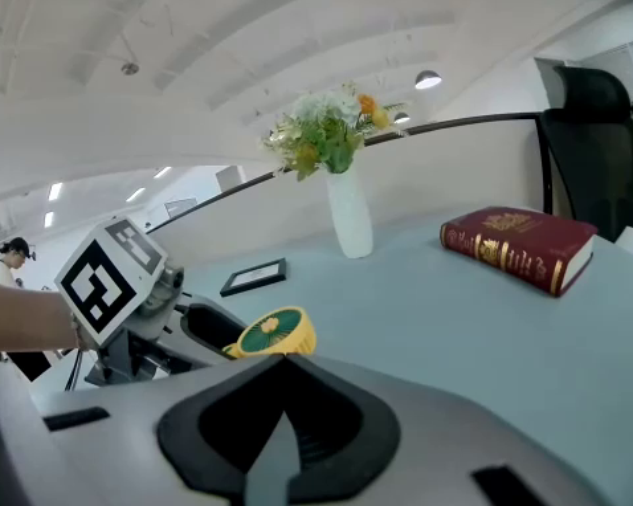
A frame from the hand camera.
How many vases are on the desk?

Just one

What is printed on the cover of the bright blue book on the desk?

The book isn't bright blue; it is dark red with gold decoration on its cover.

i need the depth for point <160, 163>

103.9 inches

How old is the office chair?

Can't tell from the photo

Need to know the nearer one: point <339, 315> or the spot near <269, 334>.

the spot near <269, 334>

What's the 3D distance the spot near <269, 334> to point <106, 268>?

5.7 inches

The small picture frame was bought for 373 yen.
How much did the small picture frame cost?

The small picture frame cost 373 yen.

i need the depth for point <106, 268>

3.5 inches

